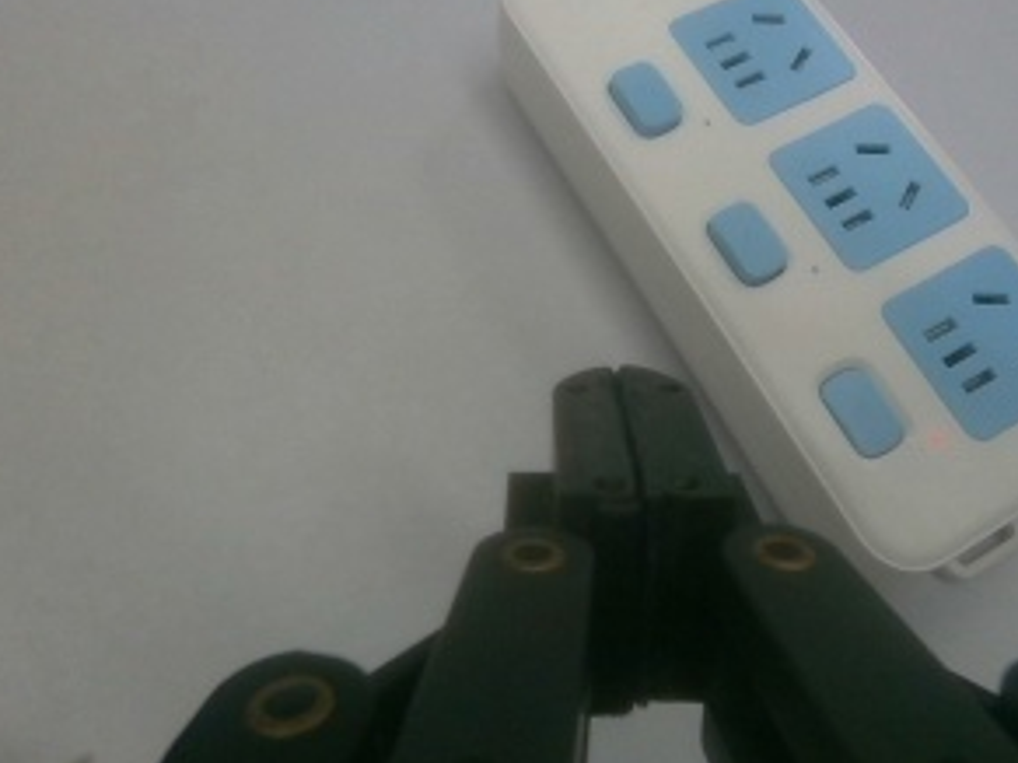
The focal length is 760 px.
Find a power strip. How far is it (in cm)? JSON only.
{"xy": [918, 386], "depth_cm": 15.1}
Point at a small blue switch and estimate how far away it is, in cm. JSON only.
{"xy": [648, 106], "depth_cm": 16.7}
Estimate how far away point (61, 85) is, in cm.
19.9
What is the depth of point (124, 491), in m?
0.168
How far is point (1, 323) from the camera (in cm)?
17.8
